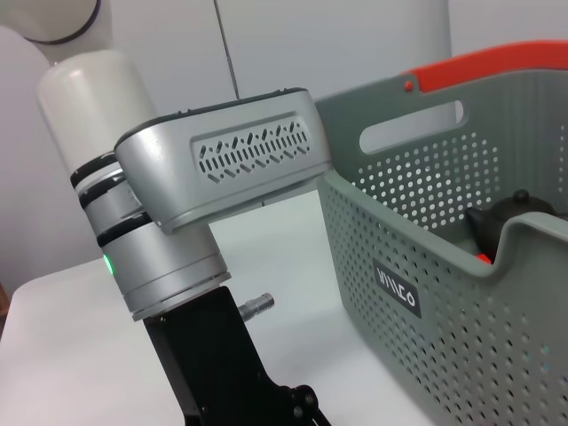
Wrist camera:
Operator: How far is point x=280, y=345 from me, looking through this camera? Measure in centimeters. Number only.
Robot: 47.5
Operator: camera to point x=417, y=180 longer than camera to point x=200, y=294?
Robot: yes
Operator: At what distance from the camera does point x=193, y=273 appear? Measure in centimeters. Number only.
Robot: 27.3
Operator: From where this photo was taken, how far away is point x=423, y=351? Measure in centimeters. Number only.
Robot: 33.3
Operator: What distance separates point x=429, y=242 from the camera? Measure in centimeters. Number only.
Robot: 27.3
